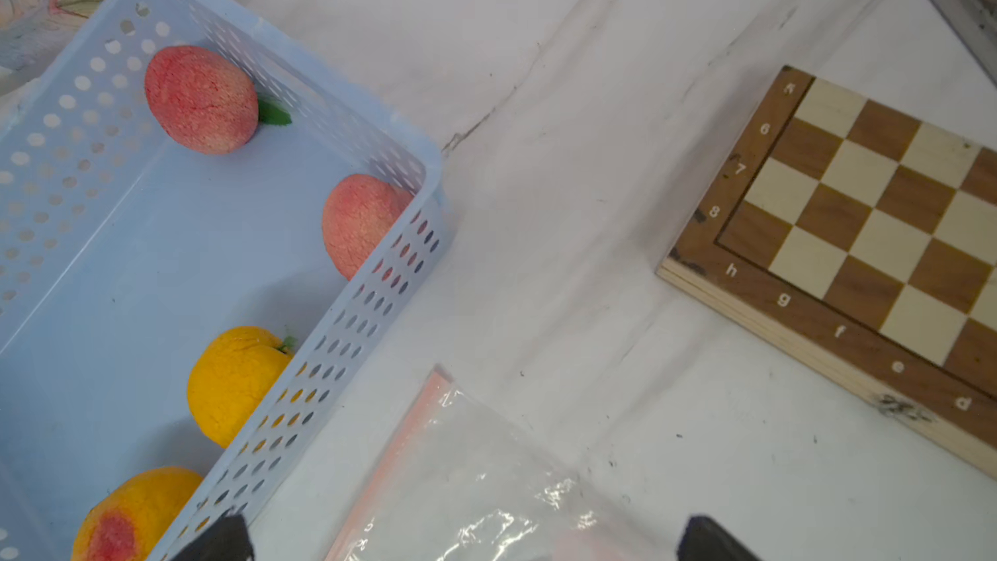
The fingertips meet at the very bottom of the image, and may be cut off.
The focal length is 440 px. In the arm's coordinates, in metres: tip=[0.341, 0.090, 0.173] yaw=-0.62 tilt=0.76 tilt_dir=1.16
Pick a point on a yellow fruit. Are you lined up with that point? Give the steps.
Yellow fruit: at (243, 361)
Where the gripper would land if lowered straight down: (519, 474)
Offset right in the picture ≈ -0.135 m
Offset up in the picture ≈ 0.052 m
Picture right, in the arm's axes = (cos(yaw), sin(yaw)) = (cos(-0.62), sin(-0.62)) = (0.814, -0.581)
Picture up, in the arm's axes = (-sin(yaw), cos(yaw)) = (0.581, 0.814)
Move = offset right × picture right + offset up × picture up = -0.135 × (0.814, -0.581) + 0.052 × (0.581, 0.814) = (-0.080, 0.121) m
New position = tip + move = (0.341, 0.090) + (-0.080, 0.121) = (0.261, 0.211) m
Length of the move = √((-0.080)² + 0.121²) = 0.145 m
Lined up (within 0.02 m)? 0.145 ≥ 0.02, so no
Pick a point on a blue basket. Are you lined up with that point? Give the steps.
Blue basket: at (102, 245)
Where the gripper would land if lowered straight down: (519, 474)
Offset right in the picture ≈ -0.305 m
Offset up in the picture ≈ 0.142 m
Picture right, in the arm's axes = (cos(yaw), sin(yaw)) = (cos(-0.62), sin(-0.62)) = (0.814, -0.581)
Picture up, in the arm's axes = (-sin(yaw), cos(yaw)) = (0.581, 0.814)
Move = offset right × picture right + offset up × picture up = -0.305 × (0.814, -0.581) + 0.142 × (0.581, 0.814) = (-0.166, 0.293) m
New position = tip + move = (0.341, 0.090) + (-0.166, 0.293) = (0.175, 0.383) m
Length of the move = √((-0.166)² + 0.293²) = 0.337 m
Lined up (within 0.02 m)? 0.337 ≥ 0.02, so no
